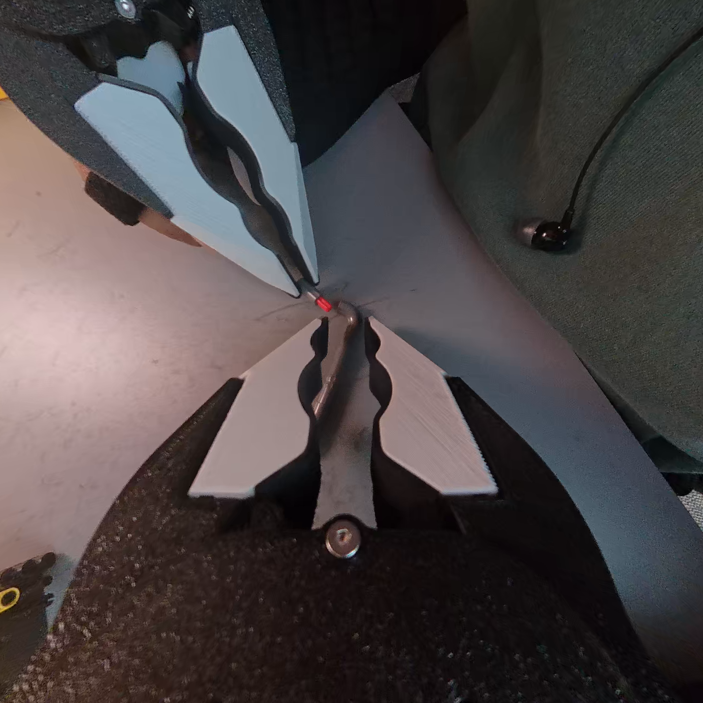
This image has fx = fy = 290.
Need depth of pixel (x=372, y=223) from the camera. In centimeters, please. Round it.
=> I'd say 18 centimetres.
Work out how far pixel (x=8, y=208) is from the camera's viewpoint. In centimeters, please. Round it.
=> 20 centimetres from the camera.
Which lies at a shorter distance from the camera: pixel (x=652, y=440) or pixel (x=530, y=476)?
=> pixel (x=530, y=476)
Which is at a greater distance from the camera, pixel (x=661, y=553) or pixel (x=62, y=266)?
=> It's pixel (x=62, y=266).
